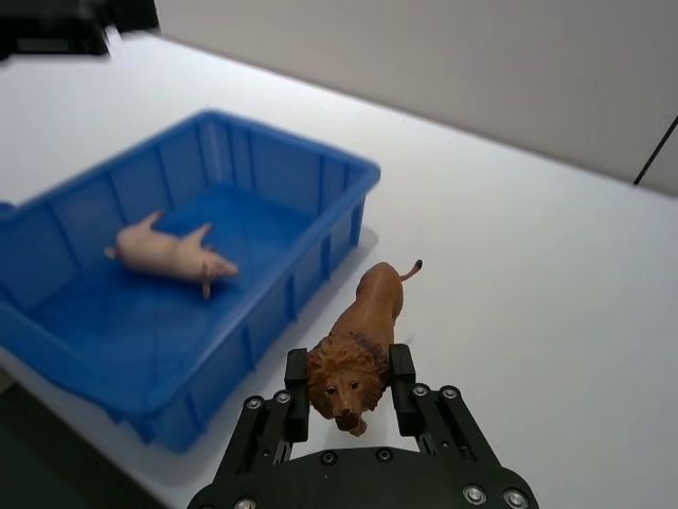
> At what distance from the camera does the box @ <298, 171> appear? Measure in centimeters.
approximately 36 centimeters
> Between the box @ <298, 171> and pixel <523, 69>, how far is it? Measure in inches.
approximately 12 inches
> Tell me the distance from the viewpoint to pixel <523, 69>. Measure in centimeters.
approximately 46 centimeters
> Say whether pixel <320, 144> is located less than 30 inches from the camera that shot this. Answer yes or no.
yes
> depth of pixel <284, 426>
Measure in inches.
approximately 5 inches
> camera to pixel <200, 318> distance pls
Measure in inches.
approximately 12 inches
